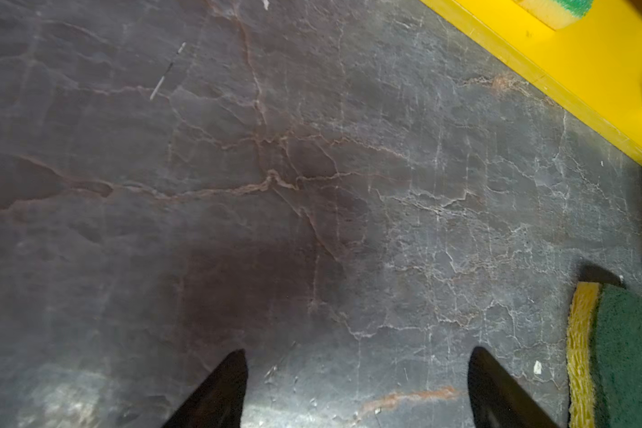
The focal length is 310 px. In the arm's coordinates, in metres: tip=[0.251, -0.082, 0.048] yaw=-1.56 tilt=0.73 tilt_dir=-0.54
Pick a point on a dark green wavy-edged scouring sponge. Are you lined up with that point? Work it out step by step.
Dark green wavy-edged scouring sponge: pixel (615, 334)
Going straight down, the gripper lands at: (319, 329)
Gap right in the image ≈ 0.177 m
Gap up in the image ≈ -0.018 m
Image right, in the arm's axes = (cos(yaw), sin(yaw)) = (cos(-1.56), sin(-1.56)) = (0.011, -1.000)
Image up, in the arm's axes = (-sin(yaw), cos(yaw)) = (1.000, 0.011)
Move = gap right * image right + gap up * image up = 0.177 * (0.011, -1.000) + (-0.018) * (1.000, 0.011) = (-0.016, -0.177) m
Goal = tip + move = (0.251, -0.082) + (-0.016, -0.177) = (0.235, -0.259) m
Distance to move = sqrt((-0.016)^2 + (-0.177)^2) = 0.178 m
Lined up (within 0.02 m)? 0.178 >= 0.02, so no
